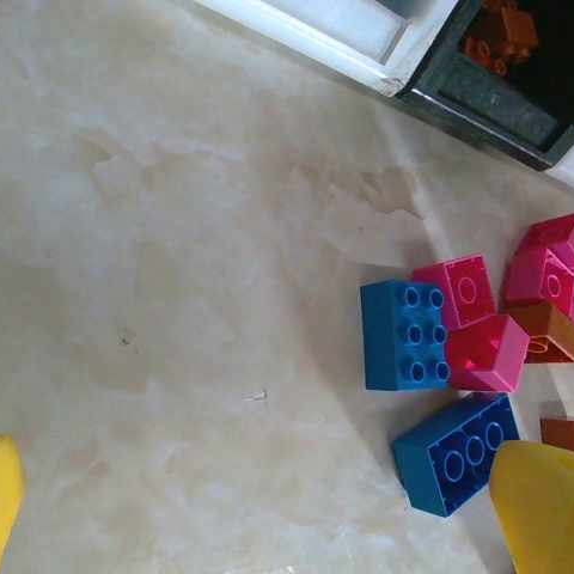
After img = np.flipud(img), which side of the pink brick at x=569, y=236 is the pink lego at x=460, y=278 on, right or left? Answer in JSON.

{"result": "left"}

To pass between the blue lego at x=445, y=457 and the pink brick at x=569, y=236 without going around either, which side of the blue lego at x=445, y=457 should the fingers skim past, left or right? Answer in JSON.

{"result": "right"}

